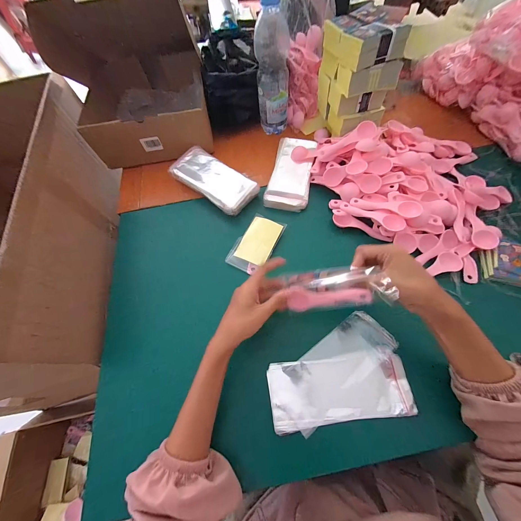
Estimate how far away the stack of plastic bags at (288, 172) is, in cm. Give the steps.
Edges: (295, 138), (284, 210)
Real size ≈ 15.8 cm
Apparent size = √((295 - 284)² + (210 - 138)²) = 73 px
Focal length ≈ 220 px
Depth = focal length · real size / apparent size = 220 · 15.8 / 73 = 47.6 cm
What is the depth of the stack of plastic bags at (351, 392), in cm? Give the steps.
Edges: (270, 400), (408, 380)
Real size ≈ 18.9 cm
Apparent size = √((408 - 270)² + (400 - 380)²) = 139 px
Depth = focal length · real size / apparent size = 220 · 18.9 / 139 = 29.9 cm
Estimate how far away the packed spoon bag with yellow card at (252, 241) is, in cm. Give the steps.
Edges: (272, 220), (239, 269)
Real size ≈ 11.2 cm
Apparent size = √((272 - 239)² + (269 - 220)²) = 59 px
Depth = focal length · real size / apparent size = 220 · 11.2 / 59 = 41.8 cm
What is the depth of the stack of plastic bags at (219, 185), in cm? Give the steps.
Edges: (180, 157), (248, 203)
Real size ≈ 17.5 cm
Apparent size = √((248 - 180)² + (203 - 157)²) = 82 px
Depth = focal length · real size / apparent size = 220 · 17.5 / 82 = 47.0 cm
